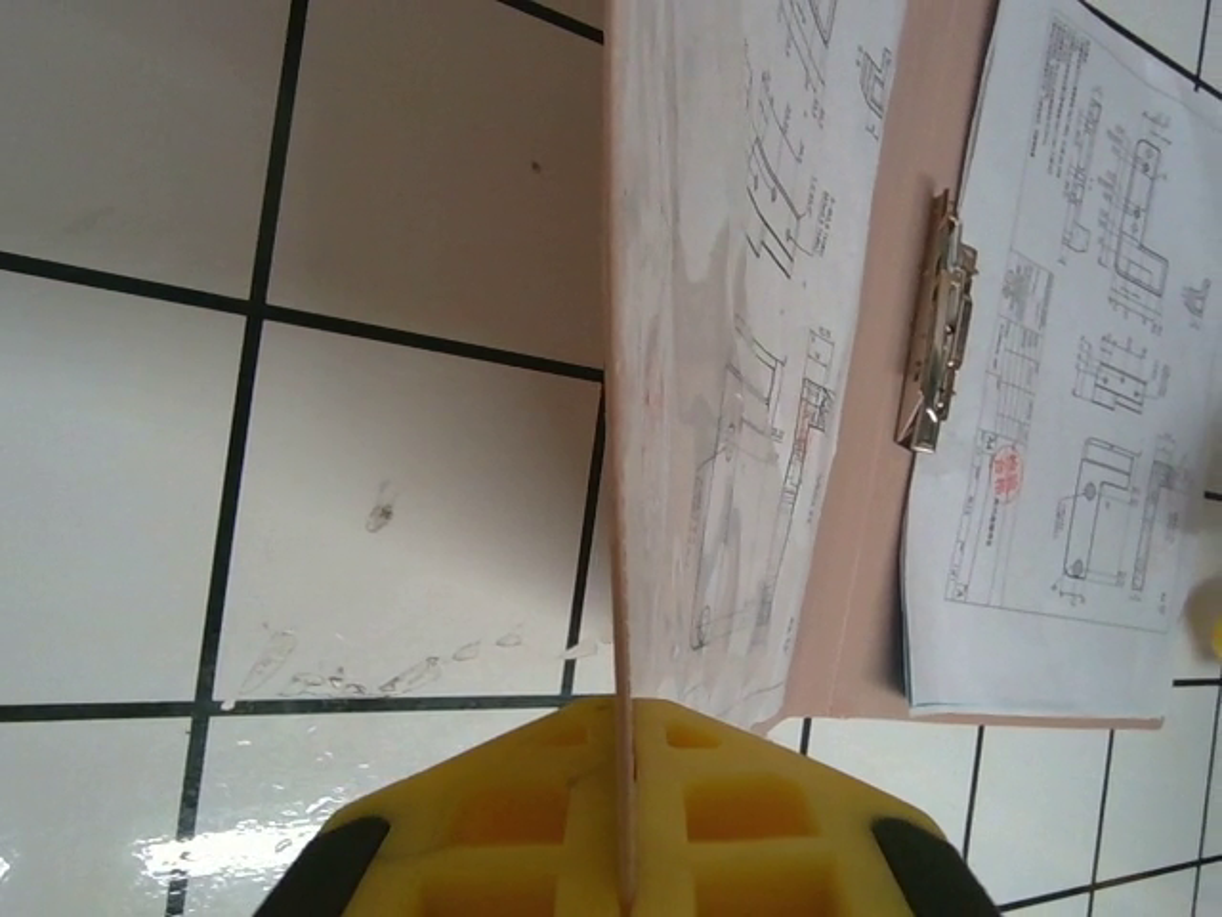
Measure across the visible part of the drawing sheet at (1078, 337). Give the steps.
Real size ≈ 30.5 cm
Edge pixels: (1025, 713), (1121, 40)
Size in pixels = sqrt((1121 - 1025)^2 + (713 - 40)^2) = 680 px
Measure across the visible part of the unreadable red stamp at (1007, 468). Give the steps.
Real size ≈ 2.4 cm
Edge pixels: (1007, 446), (1007, 503)
Size in pixels = 503 - 446 = 57 px
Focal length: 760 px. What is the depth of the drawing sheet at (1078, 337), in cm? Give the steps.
Distance from the camera = focal length * real size / size in pixels = 760 * 30.5 / 680 = 34.1 cm
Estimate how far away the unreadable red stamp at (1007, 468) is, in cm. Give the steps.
Distance from the camera = focal length * real size / size in pixels = 760 * 2.4 / 57 = 32.0 cm
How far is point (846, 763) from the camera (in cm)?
28.6
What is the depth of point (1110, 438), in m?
0.350
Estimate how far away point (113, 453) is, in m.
0.175
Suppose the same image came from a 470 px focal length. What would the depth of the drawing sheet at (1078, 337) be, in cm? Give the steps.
Distance from the camera = focal length * real size / size in pixels = 470 * 30.5 / 680 = 21.1 cm
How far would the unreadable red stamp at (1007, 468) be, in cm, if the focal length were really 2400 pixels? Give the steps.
Distance from the camera = focal length * real size / size in pixels = 2400 * 2.4 / 57 = 101.1 cm
